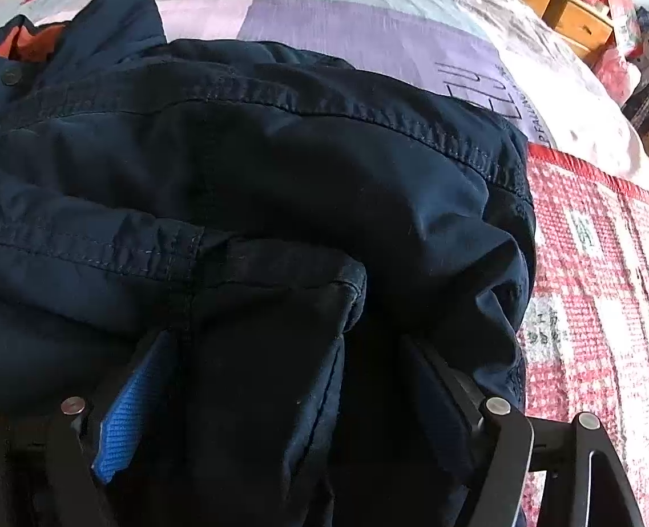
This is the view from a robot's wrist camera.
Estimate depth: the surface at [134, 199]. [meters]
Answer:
0.112 meters
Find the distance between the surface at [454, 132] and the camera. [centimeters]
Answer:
11.8 centimeters
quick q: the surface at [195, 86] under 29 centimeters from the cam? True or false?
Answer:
true
